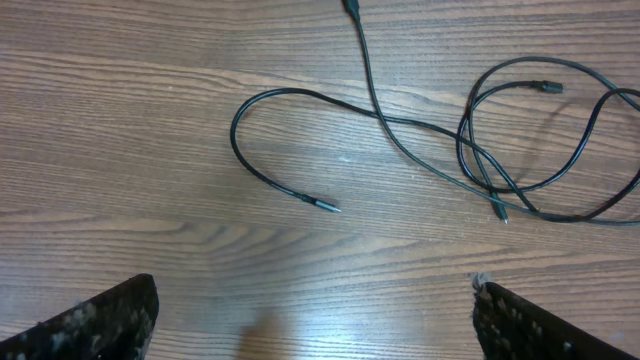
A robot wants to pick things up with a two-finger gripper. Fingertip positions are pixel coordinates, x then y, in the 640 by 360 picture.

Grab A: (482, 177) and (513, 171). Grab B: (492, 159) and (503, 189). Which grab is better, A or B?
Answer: A

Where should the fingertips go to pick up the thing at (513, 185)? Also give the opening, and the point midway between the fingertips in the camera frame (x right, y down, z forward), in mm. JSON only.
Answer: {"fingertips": [[473, 199], [506, 164]], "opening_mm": 52, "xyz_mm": [183, 2, 351]}

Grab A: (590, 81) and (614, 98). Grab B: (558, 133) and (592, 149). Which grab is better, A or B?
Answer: B

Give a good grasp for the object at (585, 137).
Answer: [[568, 117], [593, 133]]

